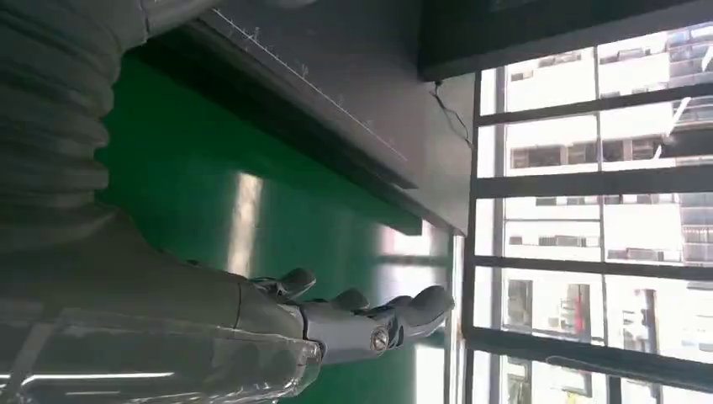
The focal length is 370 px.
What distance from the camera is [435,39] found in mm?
454

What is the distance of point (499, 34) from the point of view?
41.4 cm

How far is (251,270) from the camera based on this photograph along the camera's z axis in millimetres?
346

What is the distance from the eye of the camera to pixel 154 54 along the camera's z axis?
25.8 centimetres

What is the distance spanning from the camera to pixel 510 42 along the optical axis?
407mm
